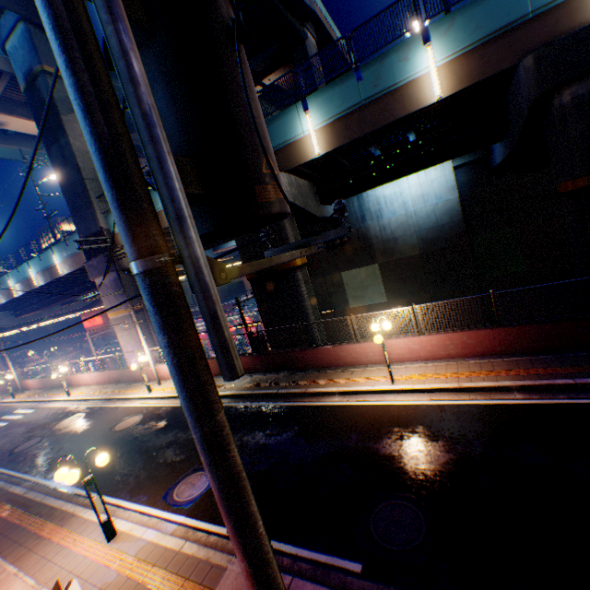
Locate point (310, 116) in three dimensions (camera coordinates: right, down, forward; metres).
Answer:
(0.68, -8.02, 13.26)

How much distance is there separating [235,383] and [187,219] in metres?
14.3

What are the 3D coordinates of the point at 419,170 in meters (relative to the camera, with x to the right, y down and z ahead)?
(6.83, -6.83, 16.14)

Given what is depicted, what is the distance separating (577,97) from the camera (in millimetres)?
8977

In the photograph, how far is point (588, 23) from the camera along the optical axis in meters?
9.02

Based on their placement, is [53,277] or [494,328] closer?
[494,328]

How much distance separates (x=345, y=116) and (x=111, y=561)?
16127mm

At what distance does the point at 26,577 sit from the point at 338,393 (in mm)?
9374

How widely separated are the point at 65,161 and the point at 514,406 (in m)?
28.2

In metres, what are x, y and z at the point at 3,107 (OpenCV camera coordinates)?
(-24.15, -15.53, 24.42)

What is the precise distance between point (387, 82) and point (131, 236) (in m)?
13.8

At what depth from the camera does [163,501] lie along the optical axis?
825cm

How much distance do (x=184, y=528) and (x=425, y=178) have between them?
70.5 ft

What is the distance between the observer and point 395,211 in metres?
20.8

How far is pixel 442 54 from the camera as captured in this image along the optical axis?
1071 centimetres

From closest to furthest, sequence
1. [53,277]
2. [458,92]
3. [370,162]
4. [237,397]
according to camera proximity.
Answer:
[458,92] → [237,397] → [370,162] → [53,277]

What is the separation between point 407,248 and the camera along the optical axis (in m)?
21.1

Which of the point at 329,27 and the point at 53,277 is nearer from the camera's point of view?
the point at 53,277

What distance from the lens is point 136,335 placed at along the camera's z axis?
21984mm

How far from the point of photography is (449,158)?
49.6ft

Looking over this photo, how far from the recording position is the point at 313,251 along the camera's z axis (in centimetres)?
333

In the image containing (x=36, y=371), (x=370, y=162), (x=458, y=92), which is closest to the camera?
(x=458, y=92)

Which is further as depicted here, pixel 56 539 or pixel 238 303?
pixel 238 303
